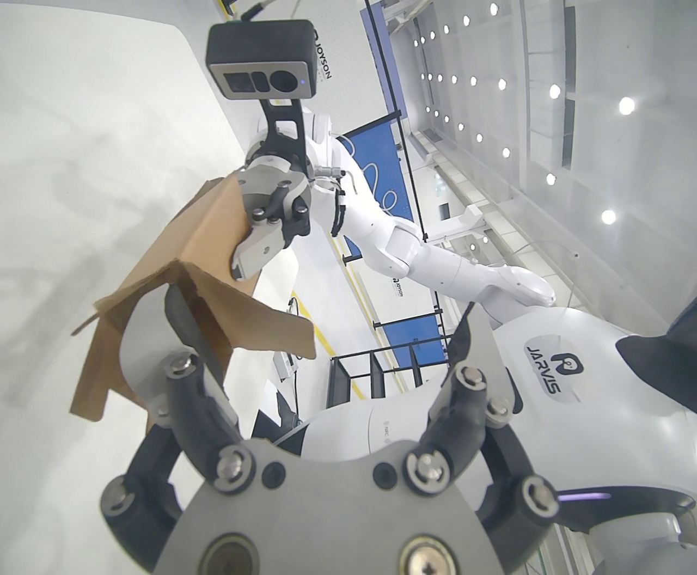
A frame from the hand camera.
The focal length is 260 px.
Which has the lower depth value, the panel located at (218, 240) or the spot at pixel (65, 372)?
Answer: The panel located at (218, 240).
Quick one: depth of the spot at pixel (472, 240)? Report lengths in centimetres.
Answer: 547.0 cm.
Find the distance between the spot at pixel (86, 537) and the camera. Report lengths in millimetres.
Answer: 190 mm.
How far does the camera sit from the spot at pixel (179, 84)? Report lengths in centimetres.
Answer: 44.2 cm.
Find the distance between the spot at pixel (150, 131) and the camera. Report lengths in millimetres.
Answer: 364 mm.
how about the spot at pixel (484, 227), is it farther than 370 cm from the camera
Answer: Yes.
